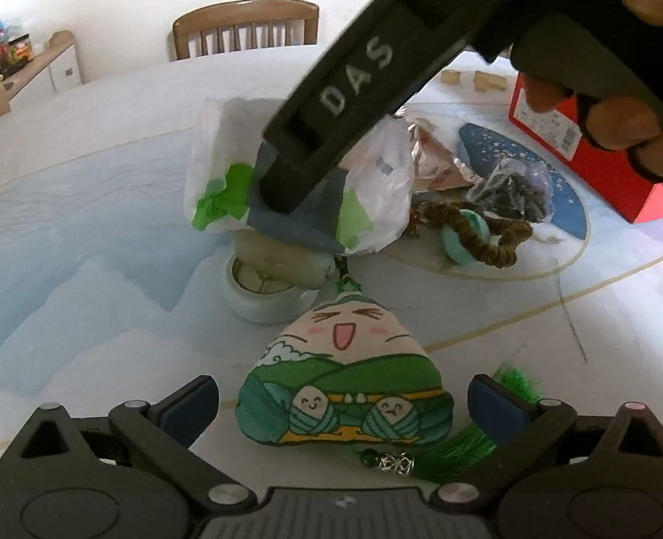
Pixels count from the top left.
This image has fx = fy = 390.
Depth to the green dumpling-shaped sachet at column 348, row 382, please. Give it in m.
Estimated at 0.127 metres.
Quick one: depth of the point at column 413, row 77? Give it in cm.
9.0 centimetres.
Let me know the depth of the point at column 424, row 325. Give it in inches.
It's 8.0 inches away.
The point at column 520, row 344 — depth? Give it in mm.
I'd estimate 195 millimetres.
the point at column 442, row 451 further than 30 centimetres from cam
no
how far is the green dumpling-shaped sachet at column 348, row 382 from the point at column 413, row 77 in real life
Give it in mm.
My estimate is 95 millimetres.
